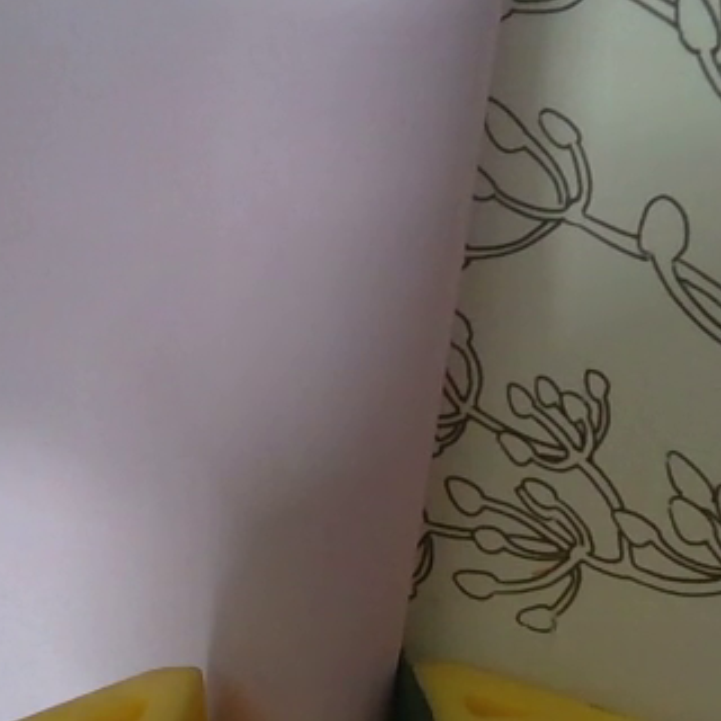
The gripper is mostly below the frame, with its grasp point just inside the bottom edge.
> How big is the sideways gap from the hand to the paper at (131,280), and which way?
Left: 1.9cm.
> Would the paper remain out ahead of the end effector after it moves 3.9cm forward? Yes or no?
No.
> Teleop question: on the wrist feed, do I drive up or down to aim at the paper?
Up.
